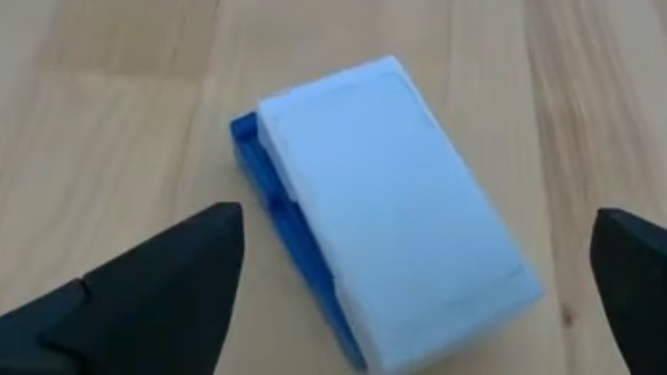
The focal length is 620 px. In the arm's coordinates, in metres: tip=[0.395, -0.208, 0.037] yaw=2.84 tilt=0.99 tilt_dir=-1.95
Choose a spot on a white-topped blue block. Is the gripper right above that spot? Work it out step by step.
White-topped blue block: at (435, 279)
Going straight down, the gripper lands at: (404, 256)
Offset right in the image ~ 0.006 m
Offset up in the image ~ -0.005 m
Image right, in the arm's axes = (cos(yaw), sin(yaw)) = (cos(2.84), sin(2.84)) = (-0.955, 0.297)
Image up, in the arm's axes = (-sin(yaw), cos(yaw)) = (-0.297, -0.955)
Move = offset right * image right + offset up * image up = 0.006 * (-0.955, 0.297) + (-0.005) * (-0.297, -0.955) = (-0.004, 0.007) m
Target = tip + move = (0.395, -0.208) + (-0.004, 0.007) = (0.391, -0.201) m
Distance to move = sqrt((-0.004)**2 + 0.007**2) = 0.008 m
Lined up (within 0.02 m)? 0.008 < 0.02, so yes
